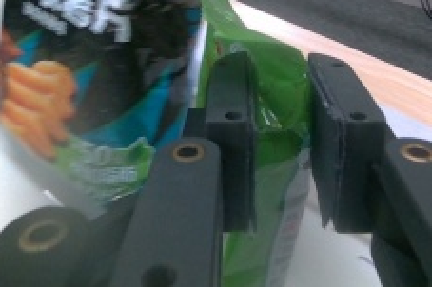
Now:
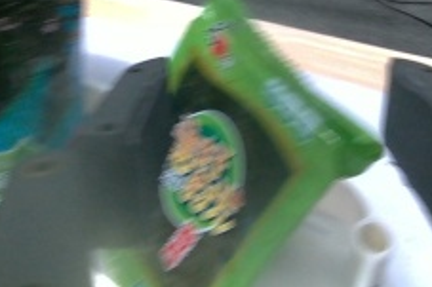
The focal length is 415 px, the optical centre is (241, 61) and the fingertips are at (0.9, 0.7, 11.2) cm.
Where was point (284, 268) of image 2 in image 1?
out of view
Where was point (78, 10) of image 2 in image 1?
[200, 15]
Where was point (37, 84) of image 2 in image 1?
[161, 86]
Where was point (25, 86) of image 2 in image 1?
[152, 87]
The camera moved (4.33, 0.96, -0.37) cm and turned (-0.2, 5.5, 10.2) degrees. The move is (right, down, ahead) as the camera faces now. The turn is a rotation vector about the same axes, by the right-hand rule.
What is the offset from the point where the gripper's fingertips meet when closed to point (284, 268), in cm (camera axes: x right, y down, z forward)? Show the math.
Match in image 1: out of view, so can't triangulate
Depth by eye ≈ 19.5 cm
Right of the camera = (x - centre x) · depth / focal length = (284 - 241) · 19.5 / 415 = 2.0 cm
Down from the camera = (y - centre y) · depth / focal length = (268 - 61) · 19.5 / 415 = 9.7 cm
From the fingertips = (right, down, depth) - fingertips = (2.0, 9.7, 19.5) - (0.9, 0.7, 11.2) = (1.1, 9.0, 8.3) cm
Would closing now pinch that exact spot? no
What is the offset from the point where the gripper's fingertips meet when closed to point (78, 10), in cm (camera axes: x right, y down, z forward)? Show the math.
Match in image 1: (200, 15)
Lens distortion: small
Without the rotation = (200, 15) rotated by (0.2, -5.5, -10.2) degrees = (152, 25)
Shift in x = 152 - 78 = 74 px
Pixels from centre = 152 - 241 = -89 px
Depth = (focal length · move right - pixels from centre · move ahead) / shift = (415 · 4.33 - (-89) · (-0.37)) / 74 = (1796.95 - 32.93) / 74 = 1764.02 / 74 = 23.8 cm
Right of the camera = (x - centre x) · depth / focal length = (78 - 241) · 23.8 / 415 = -9.3 cm
Down from the camera = (y - centre y) · depth / focal length = (10 - 61) · 23.8 / 415 = -2.9 cm
From the fingertips = (right, down, depth) - fingertips = (-9.3, -2.9, 23.8) - (0.9, 0.7, 11.2) = (-10.2, -3.6, 12.6) cm
Would closing now pinch that exact spot? no
